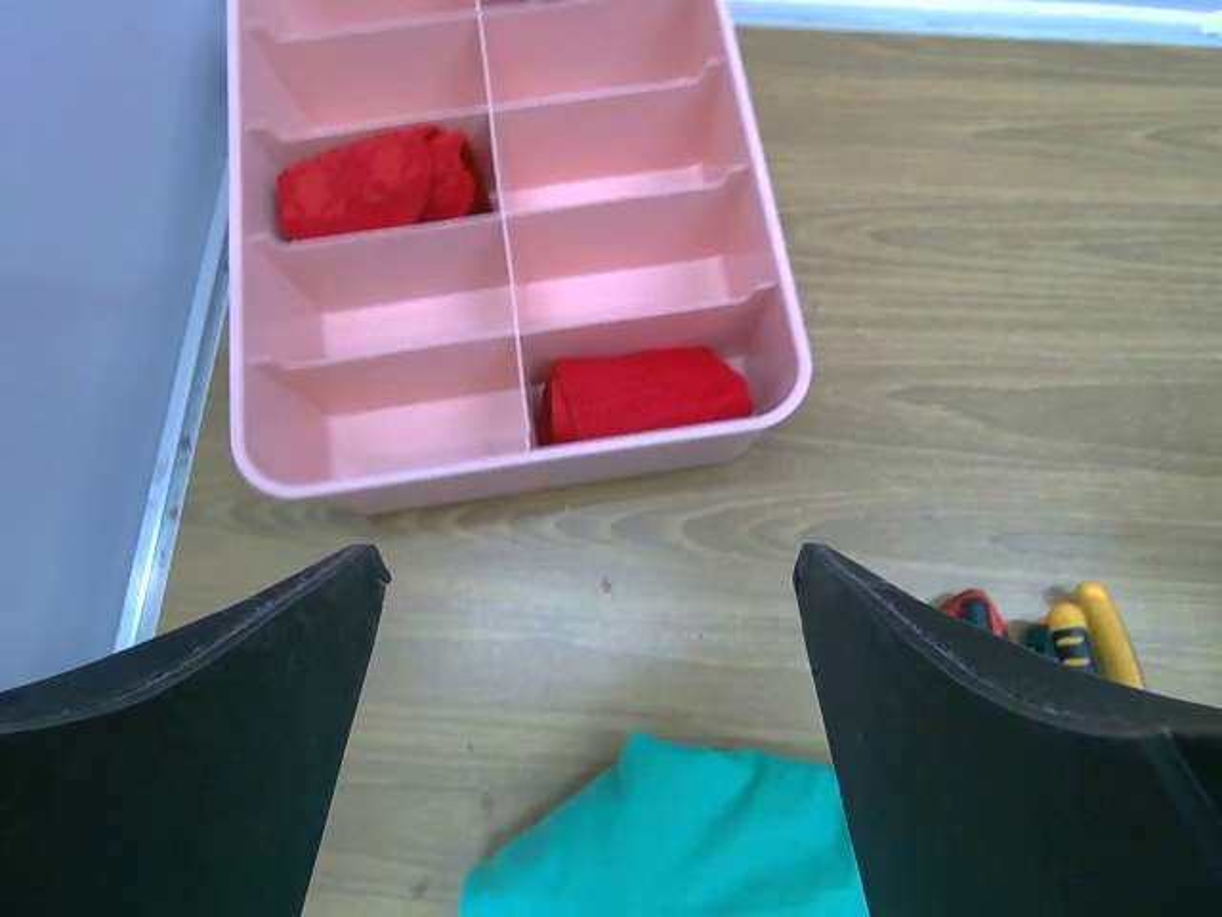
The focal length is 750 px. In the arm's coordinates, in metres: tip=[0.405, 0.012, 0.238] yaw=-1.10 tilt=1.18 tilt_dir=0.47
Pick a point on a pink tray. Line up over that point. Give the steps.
Pink tray: at (392, 352)
Going straight down, the gripper lands at: (606, 644)
Gap right in the picture ≈ -0.094 m
Gap up in the picture ≈ 0.121 m
Picture right, in the arm's axes = (cos(yaw), sin(yaw)) = (cos(-1.10), sin(-1.10)) = (0.454, -0.891)
Picture up, in the arm's axes = (-sin(yaw), cos(yaw)) = (0.891, 0.454)
Move = gap right × picture right + gap up × picture up = -0.094 × (0.454, -0.891) + 0.121 × (0.891, 0.454) = (0.065, 0.139) m
Goal = tip + move = (0.405, 0.012) + (0.065, 0.139) = (0.470, 0.151) m
Distance to move = √(0.065² + 0.139²) = 0.153 m
Lined up already (within 0.02 m)? 0.153 ≥ 0.02, so no
